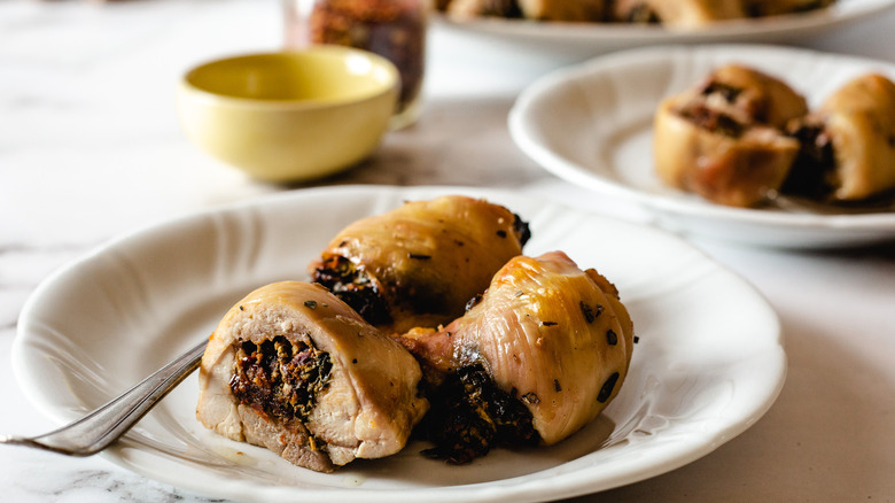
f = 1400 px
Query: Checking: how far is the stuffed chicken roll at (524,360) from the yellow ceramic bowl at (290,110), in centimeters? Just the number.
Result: 24.6
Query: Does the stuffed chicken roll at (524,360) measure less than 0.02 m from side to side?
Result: no
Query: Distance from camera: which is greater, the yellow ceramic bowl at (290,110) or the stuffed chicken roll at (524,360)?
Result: yellow ceramic bowl
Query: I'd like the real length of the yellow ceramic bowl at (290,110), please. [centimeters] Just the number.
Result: 10.1
